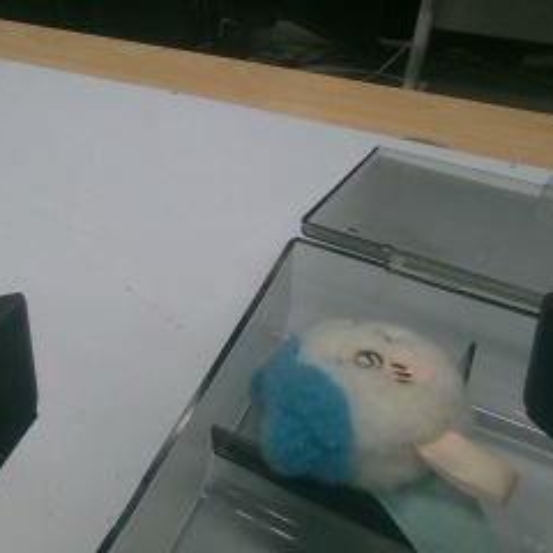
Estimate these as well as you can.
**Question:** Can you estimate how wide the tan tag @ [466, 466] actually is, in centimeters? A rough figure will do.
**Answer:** Somewhere near 1 cm.

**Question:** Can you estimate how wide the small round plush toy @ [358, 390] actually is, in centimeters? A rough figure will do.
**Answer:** Somewhere near 5 cm.

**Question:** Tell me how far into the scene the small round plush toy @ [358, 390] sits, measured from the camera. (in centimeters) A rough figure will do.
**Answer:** Looks like 12 cm.

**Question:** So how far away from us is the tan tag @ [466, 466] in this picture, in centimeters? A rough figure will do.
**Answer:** Roughly 11 cm from the viewpoint.

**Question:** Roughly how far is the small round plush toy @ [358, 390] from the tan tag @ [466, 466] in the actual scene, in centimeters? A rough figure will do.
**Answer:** My estimate is 3 cm.

